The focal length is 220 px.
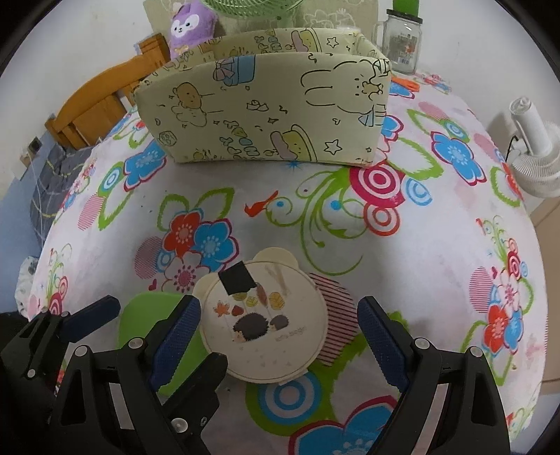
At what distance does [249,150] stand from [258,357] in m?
0.154

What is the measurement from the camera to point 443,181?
15.4cm

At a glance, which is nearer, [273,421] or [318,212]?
[273,421]

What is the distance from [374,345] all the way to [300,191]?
12.1 centimetres

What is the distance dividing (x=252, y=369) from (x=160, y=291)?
0.302 ft

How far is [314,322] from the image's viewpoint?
0.113m

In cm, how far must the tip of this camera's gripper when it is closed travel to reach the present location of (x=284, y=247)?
3.5

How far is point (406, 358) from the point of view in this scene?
61 mm

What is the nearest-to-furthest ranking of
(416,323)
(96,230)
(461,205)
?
(416,323), (461,205), (96,230)

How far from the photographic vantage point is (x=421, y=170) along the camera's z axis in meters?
0.161

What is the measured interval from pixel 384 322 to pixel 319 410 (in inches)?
2.73

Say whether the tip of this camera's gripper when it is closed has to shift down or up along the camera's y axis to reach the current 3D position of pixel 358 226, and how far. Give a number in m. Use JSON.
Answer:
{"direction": "up", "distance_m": 0.046}

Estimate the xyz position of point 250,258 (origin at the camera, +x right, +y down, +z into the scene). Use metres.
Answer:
(-0.019, 0.013, 0.145)

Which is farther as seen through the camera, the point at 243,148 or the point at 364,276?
the point at 243,148

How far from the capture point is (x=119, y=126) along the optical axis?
0.306 metres

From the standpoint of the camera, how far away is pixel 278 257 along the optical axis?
0.435 ft

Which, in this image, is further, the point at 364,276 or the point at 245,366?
the point at 364,276

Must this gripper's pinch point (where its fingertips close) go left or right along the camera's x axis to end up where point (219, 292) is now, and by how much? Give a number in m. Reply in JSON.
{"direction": "left", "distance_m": 0.036}

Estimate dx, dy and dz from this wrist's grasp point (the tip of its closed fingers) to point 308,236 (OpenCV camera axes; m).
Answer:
(0.020, -0.039, 0.018)

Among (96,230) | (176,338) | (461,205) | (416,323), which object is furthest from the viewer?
(96,230)

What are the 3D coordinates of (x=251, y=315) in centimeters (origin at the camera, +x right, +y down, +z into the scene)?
(-1.5, 4.2, 11.4)

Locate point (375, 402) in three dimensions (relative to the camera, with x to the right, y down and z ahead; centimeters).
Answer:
(5.9, 9.9, 9.3)

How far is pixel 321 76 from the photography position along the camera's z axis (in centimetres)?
9.9

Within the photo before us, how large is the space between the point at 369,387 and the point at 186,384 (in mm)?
102

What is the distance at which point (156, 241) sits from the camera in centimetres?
16.2

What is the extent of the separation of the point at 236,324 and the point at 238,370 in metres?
0.026

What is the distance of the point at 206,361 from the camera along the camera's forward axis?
3.45 inches
